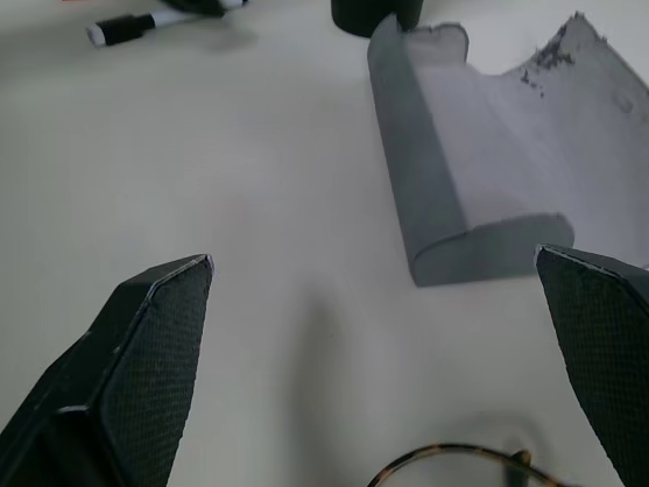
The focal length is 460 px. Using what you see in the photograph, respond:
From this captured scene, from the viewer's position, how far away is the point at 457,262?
157 millimetres

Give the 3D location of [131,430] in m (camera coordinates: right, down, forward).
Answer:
(-0.026, 0.025, 0.062)

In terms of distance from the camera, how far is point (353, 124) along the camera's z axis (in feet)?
0.76

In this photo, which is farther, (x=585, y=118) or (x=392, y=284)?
(x=585, y=118)

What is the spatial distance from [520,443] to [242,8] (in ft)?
1.00

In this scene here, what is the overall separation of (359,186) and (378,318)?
6.6cm

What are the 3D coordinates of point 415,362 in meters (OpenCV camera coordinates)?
(0.029, 0.038, 0.146)

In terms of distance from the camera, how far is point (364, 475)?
12.5cm

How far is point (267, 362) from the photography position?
14.6cm

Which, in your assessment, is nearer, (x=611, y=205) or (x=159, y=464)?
(x=159, y=464)

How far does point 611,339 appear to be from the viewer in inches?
2.89

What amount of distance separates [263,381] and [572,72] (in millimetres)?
213

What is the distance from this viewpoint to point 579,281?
83mm

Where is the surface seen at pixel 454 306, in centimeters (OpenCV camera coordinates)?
(4.6, 2.2, 16.1)

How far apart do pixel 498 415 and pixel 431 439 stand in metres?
0.02

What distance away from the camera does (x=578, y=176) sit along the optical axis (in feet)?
0.68

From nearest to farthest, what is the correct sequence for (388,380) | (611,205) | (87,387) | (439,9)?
(87,387) < (388,380) < (611,205) < (439,9)

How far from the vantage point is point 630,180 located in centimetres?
19.7

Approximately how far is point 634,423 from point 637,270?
2.4 centimetres

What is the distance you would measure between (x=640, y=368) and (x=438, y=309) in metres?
0.09

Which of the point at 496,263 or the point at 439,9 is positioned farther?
the point at 439,9

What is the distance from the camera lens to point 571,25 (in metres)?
0.23

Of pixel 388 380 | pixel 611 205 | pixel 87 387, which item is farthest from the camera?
pixel 611 205
